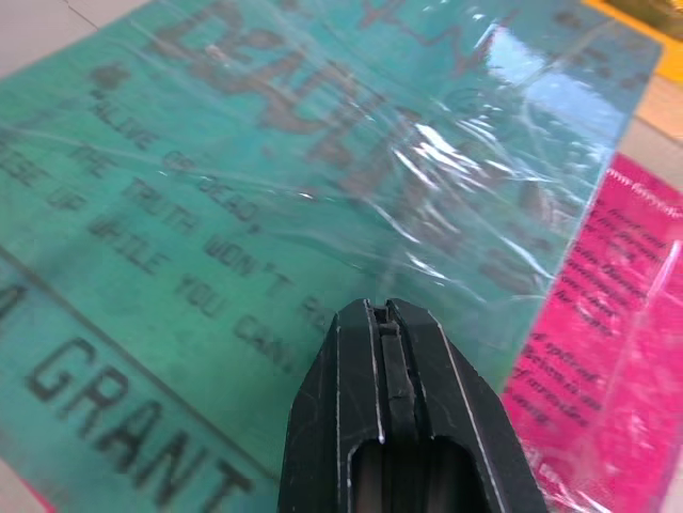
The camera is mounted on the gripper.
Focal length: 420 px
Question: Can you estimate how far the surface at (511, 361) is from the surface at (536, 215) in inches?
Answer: roughly 1.8 inches

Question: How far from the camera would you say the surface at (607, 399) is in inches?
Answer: The surface at (607, 399) sits about 4.6 inches away.

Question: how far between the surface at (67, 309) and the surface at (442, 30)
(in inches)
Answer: Estimated: 6.0 inches.

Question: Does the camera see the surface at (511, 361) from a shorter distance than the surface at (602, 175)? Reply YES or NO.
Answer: YES

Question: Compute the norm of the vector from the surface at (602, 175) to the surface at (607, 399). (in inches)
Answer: The distance is about 2.8 inches.

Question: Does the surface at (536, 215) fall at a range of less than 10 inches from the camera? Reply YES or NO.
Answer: YES

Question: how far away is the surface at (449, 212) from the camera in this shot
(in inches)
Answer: About 4.8 inches.

